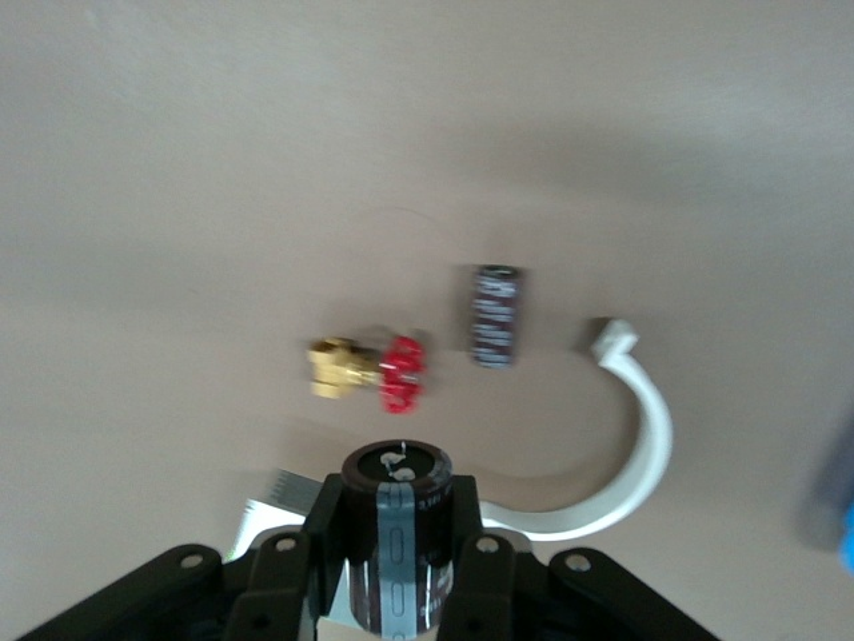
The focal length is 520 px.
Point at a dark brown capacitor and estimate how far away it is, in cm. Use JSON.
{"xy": [497, 281], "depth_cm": 31.4}
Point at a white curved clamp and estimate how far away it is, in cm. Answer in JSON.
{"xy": [618, 500], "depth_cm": 37.9}
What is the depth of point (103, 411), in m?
0.381
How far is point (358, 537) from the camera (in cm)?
13.4
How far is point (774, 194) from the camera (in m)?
0.312
